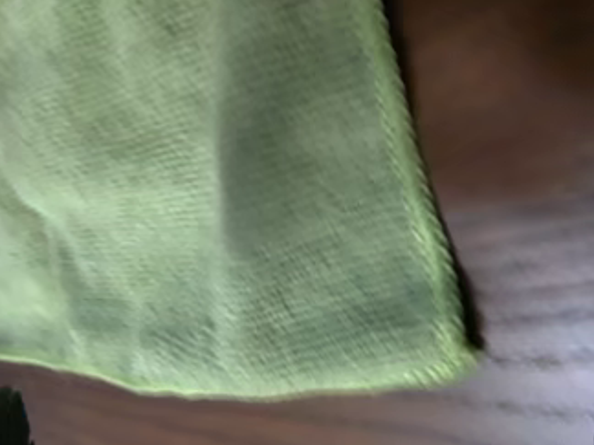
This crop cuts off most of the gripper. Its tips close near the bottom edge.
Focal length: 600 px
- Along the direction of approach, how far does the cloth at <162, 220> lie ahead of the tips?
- 65 mm
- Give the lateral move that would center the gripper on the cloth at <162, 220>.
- 38 mm to the left
